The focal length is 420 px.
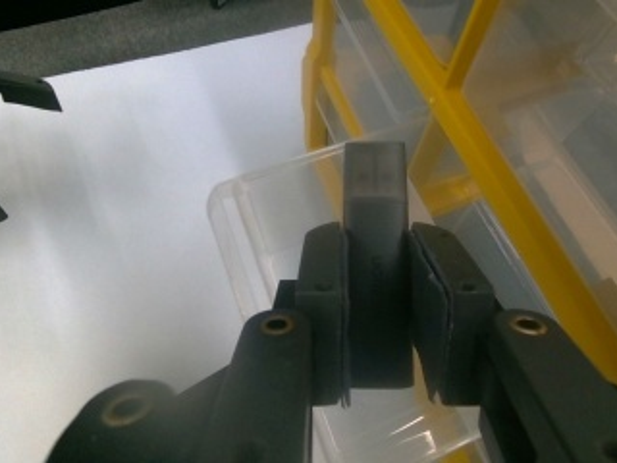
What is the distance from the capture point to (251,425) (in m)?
0.050

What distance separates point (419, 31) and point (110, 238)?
0.998ft

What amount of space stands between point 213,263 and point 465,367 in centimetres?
30.9

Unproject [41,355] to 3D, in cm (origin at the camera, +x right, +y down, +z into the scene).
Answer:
(-20.0, 9.4, 32.9)

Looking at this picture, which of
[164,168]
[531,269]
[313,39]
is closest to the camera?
[531,269]

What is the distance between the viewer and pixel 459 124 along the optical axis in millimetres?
162

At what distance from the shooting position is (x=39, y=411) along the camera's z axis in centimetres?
31.3

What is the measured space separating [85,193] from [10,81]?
10.9 cm

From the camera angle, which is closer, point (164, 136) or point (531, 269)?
point (531, 269)

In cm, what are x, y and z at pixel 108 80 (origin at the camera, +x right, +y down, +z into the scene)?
(-20.5, -15.6, 44.6)

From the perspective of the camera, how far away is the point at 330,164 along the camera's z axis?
17.5 cm

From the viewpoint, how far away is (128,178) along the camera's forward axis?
1.301 ft

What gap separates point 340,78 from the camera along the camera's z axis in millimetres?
285

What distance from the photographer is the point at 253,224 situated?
16.4 cm

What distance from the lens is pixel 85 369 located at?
32.5cm

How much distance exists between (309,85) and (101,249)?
221 mm

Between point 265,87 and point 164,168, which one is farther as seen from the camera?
point 265,87

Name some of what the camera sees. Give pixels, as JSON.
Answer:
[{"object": "dark grey rectangular block", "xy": [375, 182]}]
